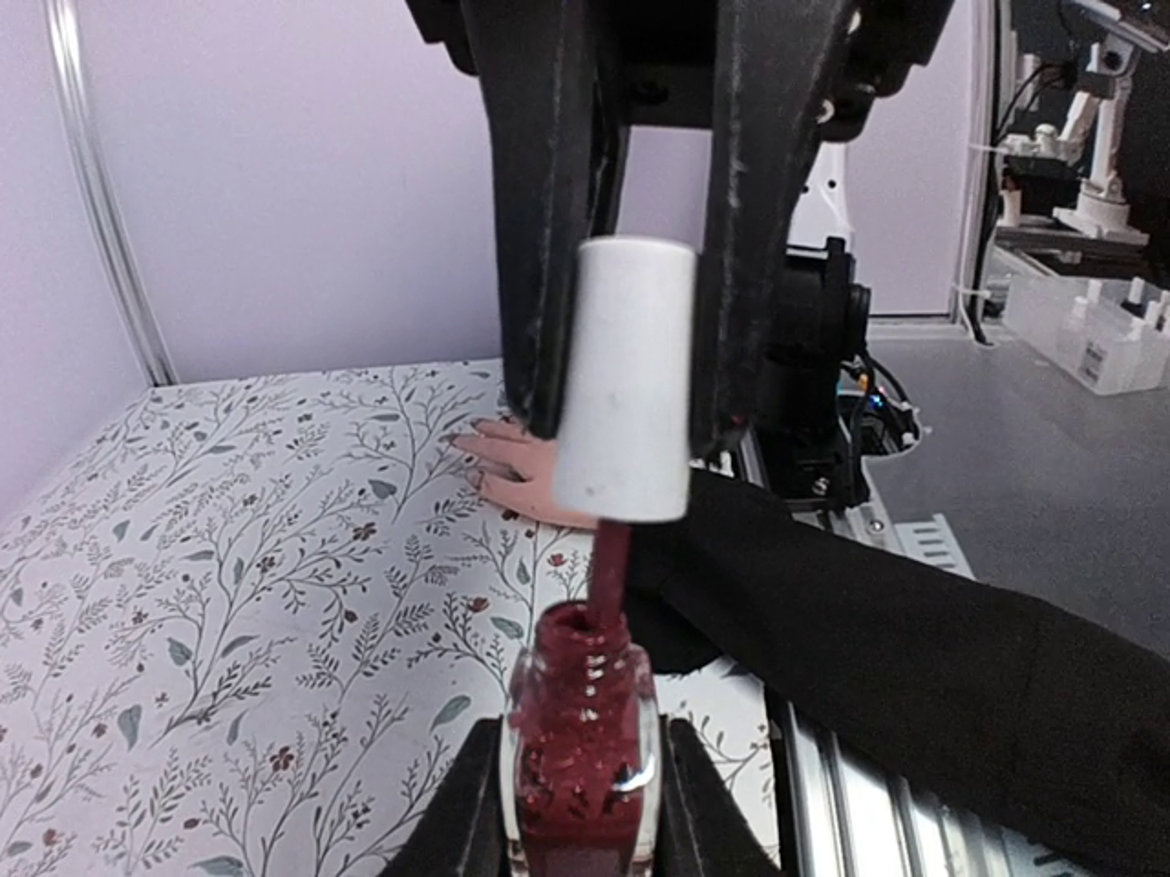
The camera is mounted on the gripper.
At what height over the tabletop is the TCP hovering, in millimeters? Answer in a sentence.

The tips are 172 mm up.

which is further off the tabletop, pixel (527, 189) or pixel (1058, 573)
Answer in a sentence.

It's pixel (527, 189).

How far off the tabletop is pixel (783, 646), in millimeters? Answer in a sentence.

It's 29 mm up.

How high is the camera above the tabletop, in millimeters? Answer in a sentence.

The camera is at 266 mm.

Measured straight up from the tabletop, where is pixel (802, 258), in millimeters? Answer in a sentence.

Its height is 146 mm.

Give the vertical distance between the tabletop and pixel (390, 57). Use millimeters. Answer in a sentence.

It's 314 mm up.

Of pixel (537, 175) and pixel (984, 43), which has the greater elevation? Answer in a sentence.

It's pixel (984, 43).

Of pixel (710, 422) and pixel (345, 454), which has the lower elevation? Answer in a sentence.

Pixel (345, 454) is lower.

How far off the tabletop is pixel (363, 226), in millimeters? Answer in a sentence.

Its height is 141 mm.

